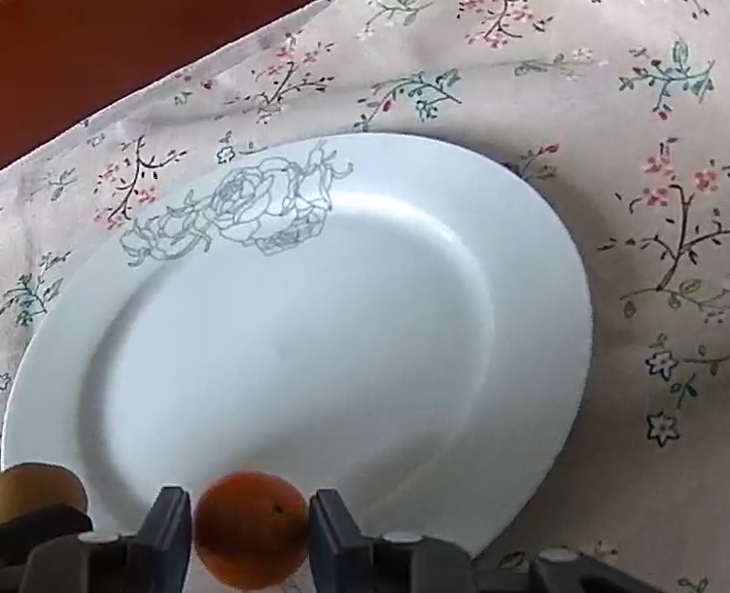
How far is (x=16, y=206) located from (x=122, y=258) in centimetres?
12.3

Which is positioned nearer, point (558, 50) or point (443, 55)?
point (558, 50)

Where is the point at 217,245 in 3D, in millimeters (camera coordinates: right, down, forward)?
(-59, -21, 288)

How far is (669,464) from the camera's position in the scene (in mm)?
180

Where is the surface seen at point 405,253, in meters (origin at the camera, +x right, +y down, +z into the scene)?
(0.015, -0.015, 0.256)

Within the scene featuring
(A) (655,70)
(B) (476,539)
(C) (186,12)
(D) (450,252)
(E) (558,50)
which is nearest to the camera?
(B) (476,539)

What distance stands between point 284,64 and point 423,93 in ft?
0.336

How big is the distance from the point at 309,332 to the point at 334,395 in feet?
0.094

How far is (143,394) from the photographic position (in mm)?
248

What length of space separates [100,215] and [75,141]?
6.5 centimetres

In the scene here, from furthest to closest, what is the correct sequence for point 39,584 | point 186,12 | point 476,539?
point 186,12 > point 476,539 > point 39,584

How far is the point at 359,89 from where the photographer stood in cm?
32.0

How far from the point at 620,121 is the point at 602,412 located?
0.127 metres

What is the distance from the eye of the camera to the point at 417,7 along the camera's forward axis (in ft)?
1.142

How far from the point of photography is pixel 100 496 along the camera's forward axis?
21.8 centimetres

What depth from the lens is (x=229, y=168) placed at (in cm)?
30.5

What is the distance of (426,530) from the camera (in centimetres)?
17.8

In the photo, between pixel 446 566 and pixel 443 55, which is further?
pixel 443 55

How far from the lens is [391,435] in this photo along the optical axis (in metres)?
0.209

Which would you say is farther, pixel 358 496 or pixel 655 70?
pixel 655 70

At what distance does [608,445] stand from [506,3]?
9.43 inches

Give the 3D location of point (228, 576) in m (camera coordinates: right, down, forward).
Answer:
(-0.025, 0.054, 0.131)

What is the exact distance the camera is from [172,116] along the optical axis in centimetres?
36.6
